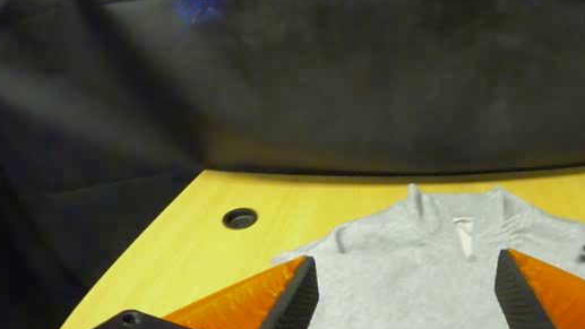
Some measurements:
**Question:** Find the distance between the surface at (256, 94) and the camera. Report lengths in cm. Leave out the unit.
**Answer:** 51.2

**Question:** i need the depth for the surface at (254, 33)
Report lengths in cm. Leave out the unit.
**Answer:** 45.5

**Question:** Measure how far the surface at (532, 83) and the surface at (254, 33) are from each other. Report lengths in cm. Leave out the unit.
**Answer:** 40.3

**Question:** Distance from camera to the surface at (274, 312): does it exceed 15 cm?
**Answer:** No

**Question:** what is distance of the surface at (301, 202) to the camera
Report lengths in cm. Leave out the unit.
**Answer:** 53.3

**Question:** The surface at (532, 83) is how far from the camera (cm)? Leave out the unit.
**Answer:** 41.7

